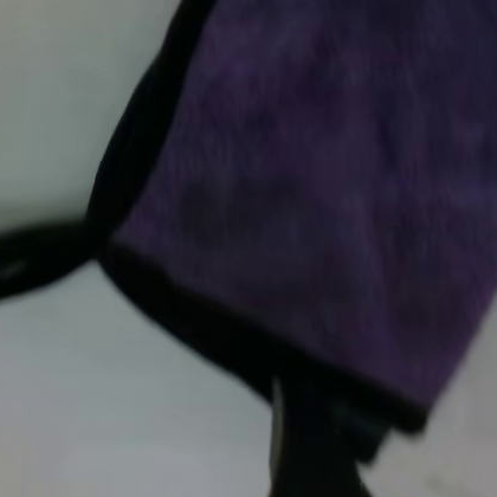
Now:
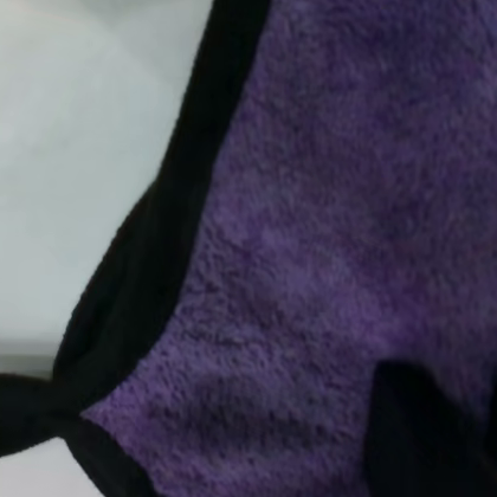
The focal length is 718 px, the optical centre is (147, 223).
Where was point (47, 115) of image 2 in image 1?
out of view
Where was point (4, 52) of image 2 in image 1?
out of view
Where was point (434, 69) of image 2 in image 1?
out of view
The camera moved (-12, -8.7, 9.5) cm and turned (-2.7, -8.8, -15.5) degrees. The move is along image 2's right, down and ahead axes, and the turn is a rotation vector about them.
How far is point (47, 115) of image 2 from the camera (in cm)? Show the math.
Match in image 1: out of view, so can't triangulate
Estimated depth ≈ 13.4 cm
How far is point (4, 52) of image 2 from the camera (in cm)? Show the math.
Match in image 1: out of view, so can't triangulate
Estimated depth ≈ 13.3 cm
